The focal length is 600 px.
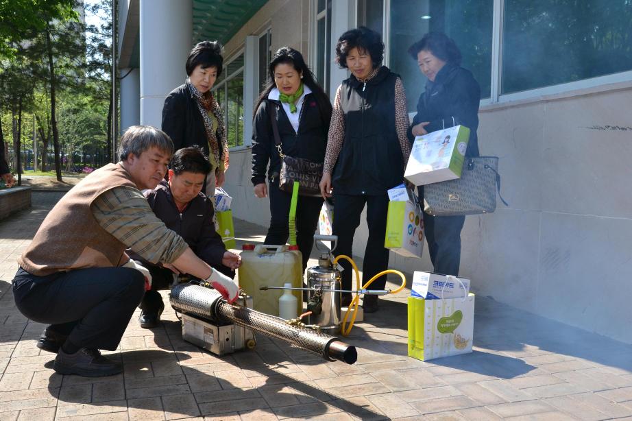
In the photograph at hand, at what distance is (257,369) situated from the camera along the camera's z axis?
313cm

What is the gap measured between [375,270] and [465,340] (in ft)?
3.42

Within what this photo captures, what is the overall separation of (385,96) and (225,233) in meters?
1.57

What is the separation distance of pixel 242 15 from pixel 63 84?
47.2 ft

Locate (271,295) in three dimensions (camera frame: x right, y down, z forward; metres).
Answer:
(-0.29, 0.56, 3.90)

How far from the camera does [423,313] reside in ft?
10.4

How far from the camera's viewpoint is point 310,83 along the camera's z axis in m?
4.41

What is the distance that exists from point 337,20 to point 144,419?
5.63 metres

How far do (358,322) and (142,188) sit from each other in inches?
69.6

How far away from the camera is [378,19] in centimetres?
664

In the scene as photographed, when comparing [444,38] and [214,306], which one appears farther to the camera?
[444,38]

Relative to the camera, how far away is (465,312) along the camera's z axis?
3.31 m

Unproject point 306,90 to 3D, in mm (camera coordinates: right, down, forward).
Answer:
(-69, -891, 4434)

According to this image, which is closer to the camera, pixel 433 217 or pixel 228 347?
pixel 228 347

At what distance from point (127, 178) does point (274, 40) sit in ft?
24.2

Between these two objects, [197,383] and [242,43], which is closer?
[197,383]

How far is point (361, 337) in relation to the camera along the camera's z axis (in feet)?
12.3

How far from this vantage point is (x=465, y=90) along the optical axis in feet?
12.3

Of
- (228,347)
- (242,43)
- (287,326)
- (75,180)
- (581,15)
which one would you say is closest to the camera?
(287,326)

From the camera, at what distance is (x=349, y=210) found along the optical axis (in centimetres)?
428

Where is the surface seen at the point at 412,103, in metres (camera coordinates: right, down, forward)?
(0.98, -1.08, 6.07)

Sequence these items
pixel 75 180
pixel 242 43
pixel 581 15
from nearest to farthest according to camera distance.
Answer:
pixel 581 15 < pixel 242 43 < pixel 75 180

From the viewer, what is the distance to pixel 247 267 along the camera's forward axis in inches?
154
